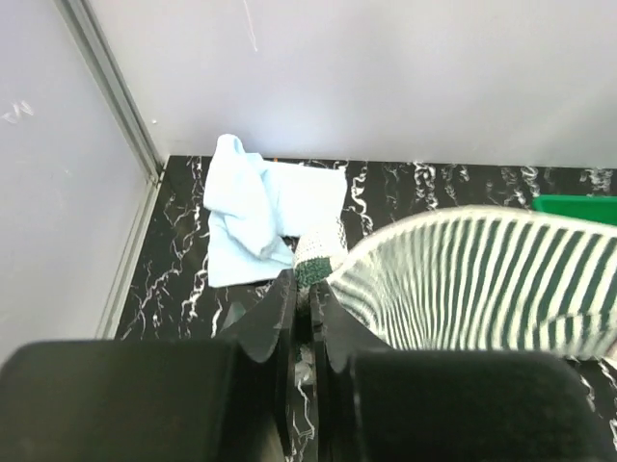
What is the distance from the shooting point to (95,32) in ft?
1.728

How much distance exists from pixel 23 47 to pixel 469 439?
22.14 inches

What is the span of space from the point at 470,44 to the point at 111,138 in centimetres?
57.5

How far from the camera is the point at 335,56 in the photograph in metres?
0.565

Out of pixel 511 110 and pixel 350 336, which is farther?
pixel 511 110

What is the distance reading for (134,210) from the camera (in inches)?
26.71

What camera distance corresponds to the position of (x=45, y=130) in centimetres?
45.9

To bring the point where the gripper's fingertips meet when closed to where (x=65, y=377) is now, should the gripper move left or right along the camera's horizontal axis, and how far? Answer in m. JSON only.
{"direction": "left", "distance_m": 0.019}

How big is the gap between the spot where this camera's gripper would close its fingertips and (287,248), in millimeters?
482

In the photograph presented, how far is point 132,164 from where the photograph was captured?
26.92 inches

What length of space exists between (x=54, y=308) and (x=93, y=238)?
0.124 metres

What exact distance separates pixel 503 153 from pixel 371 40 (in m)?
0.366

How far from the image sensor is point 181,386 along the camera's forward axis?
0.036 meters

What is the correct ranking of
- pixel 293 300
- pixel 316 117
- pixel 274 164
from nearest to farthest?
pixel 293 300 → pixel 316 117 → pixel 274 164

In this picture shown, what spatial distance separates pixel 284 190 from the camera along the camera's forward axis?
69.6 centimetres

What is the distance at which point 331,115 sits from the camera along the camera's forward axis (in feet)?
2.173

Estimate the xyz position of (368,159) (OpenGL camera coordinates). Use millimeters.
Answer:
(118, 151, -753)

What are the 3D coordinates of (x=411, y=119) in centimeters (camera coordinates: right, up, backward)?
(18.0, 20.4, -66.6)

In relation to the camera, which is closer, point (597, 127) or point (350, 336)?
point (350, 336)

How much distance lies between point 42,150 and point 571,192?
34.39 inches

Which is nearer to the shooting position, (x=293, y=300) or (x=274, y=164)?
(x=293, y=300)

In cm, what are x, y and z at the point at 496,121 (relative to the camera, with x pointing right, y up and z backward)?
(33.4, 20.2, -66.7)

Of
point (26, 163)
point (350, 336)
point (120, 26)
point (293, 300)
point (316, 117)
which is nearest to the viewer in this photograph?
point (350, 336)

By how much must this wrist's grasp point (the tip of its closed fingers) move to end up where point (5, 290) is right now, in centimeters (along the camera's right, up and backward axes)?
(-33.1, -4.2, -25.6)

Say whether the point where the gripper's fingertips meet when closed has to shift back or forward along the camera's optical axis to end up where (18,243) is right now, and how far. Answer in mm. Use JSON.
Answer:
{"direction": "forward", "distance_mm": 273}

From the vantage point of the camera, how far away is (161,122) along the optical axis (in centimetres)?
68.3

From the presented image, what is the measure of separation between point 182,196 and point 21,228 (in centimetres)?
29.3
